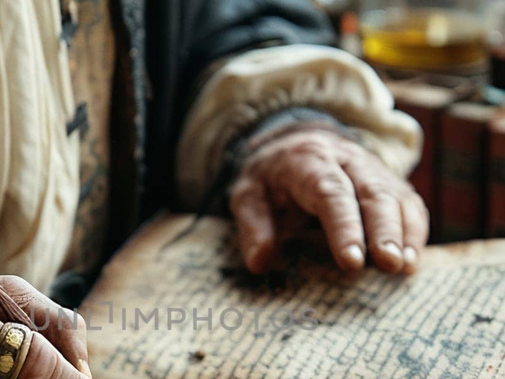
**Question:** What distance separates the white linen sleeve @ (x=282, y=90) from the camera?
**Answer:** 3.9 ft

